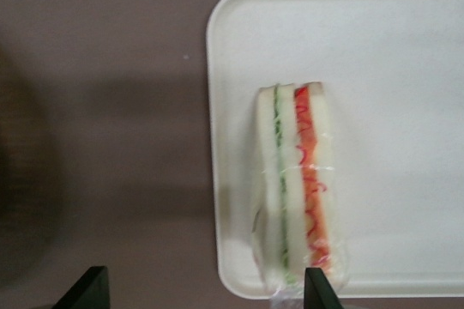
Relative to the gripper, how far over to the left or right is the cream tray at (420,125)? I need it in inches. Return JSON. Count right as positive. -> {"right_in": 6.5}
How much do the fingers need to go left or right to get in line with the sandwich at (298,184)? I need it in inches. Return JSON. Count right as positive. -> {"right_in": 2.2}
